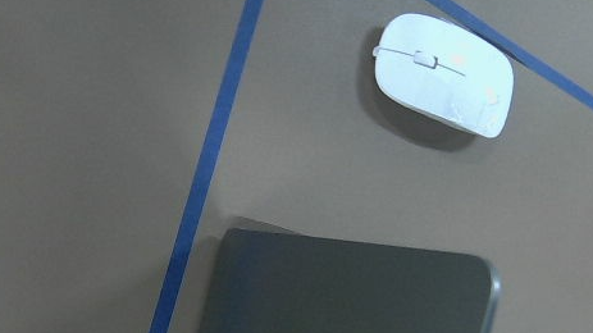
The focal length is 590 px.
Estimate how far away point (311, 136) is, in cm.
35.6
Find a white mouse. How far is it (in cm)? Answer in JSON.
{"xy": [434, 68], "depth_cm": 36.8}
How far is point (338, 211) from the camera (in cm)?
37.1
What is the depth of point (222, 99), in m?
0.325
